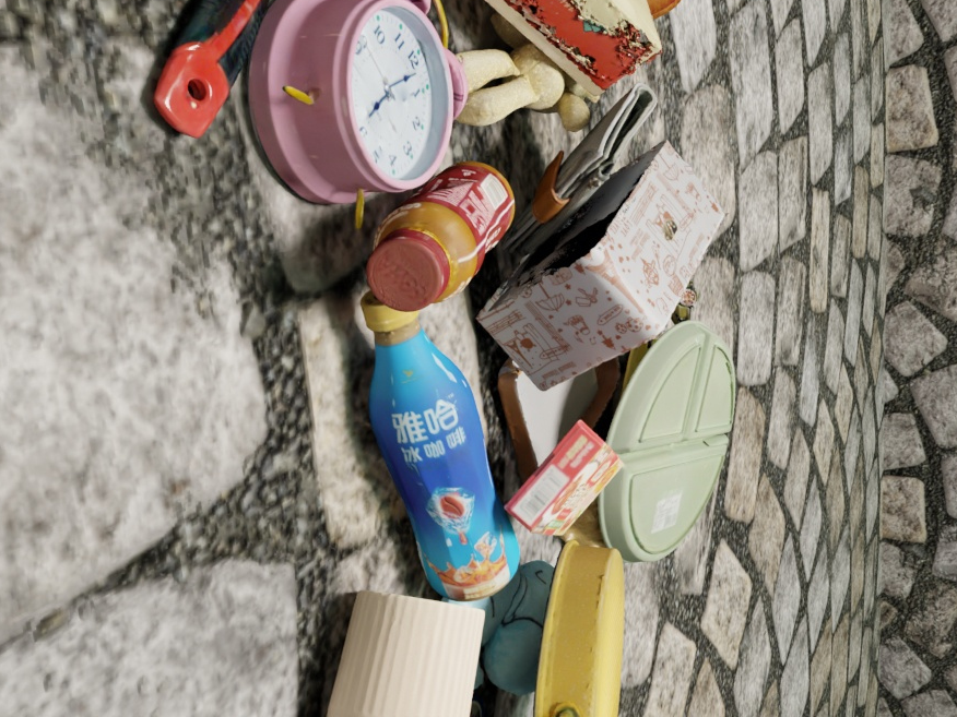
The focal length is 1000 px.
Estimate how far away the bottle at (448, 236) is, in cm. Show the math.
Endpoints: (372, 294), (507, 181)
True size ≈ 10.3 cm
Size in pixels = √((507 - 372)² + (294 - 181)²) = 176 px
Distance from the camera = focal length × true size / size in pixels = 1000 × 10.3 / 176 = 58.5 cm
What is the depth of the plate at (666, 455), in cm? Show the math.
Endpoints: (706, 327), (628, 561)
True size ≈ 22.5 cm
Size in pixels = √((706 - 628)² + (561 - 327)²) = 247 px
Distance from the camera = focal length × true size / size in pixels = 1000 × 22.5 / 247 = 91.1 cm
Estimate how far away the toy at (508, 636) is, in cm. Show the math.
Endpoints: (537, 560), (515, 694)
True size ≈ 10.2 cm
Size in pixels = √((537 - 515)² + (694 - 560)²) = 136 px
Distance from the camera = focal length × true size / size in pixels = 1000 × 10.2 / 136 = 75.0 cm
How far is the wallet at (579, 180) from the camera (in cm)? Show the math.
Endpoints: (654, 92), (504, 250)
True size ≈ 16.1 cm
Size in pixels = √((654 - 504)² + (250 - 92)²) = 218 px
Distance from the camera = focal length × true size / size in pixels = 1000 × 16.1 / 218 = 73.9 cm
